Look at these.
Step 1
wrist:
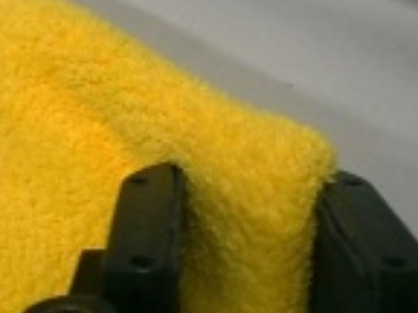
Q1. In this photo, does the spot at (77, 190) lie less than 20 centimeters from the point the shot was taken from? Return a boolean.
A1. true

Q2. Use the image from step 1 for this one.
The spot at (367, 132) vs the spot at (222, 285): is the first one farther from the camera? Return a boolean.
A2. true

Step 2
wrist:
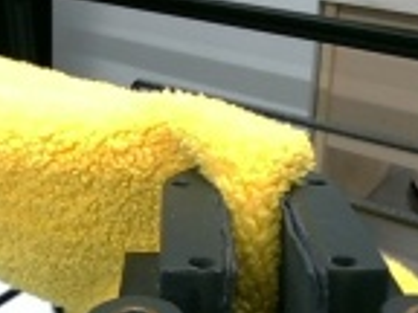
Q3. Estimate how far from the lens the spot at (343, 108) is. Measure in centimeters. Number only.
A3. 152.9

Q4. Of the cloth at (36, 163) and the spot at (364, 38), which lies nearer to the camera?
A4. cloth at (36, 163)

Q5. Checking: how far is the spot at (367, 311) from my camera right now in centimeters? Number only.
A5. 7.3

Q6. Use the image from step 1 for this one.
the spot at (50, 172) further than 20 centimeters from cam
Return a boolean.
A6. false

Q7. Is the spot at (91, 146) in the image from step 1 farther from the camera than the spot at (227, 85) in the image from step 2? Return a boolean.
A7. false

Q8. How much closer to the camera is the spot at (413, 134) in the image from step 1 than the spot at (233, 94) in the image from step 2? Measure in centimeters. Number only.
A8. 153.7

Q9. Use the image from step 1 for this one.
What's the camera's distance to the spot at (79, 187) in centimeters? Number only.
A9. 10.4

